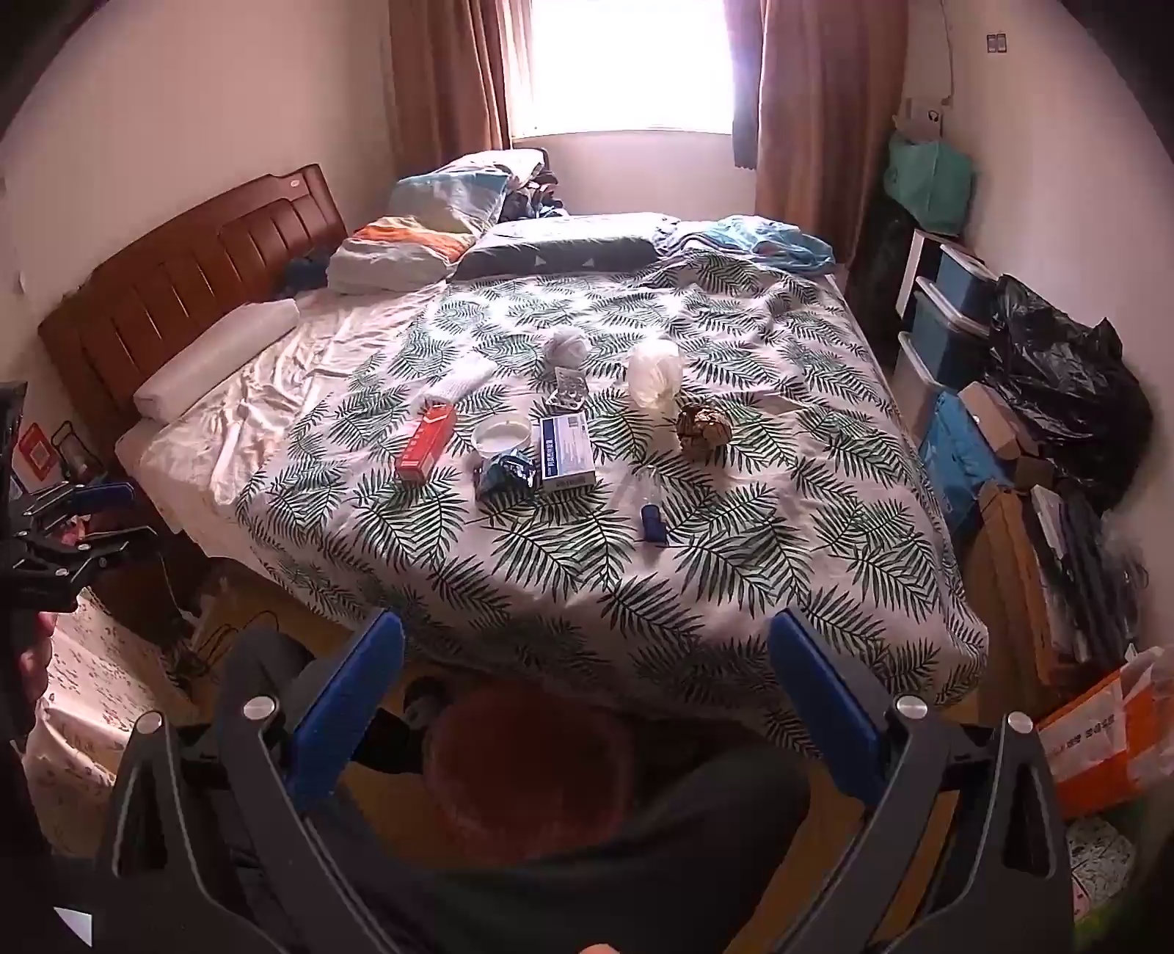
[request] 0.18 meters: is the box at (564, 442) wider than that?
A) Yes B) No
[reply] B
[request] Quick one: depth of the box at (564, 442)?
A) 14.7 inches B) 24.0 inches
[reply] B
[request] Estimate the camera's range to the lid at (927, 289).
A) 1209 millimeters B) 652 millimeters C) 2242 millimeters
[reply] A
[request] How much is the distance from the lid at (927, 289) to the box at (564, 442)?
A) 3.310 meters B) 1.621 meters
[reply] B
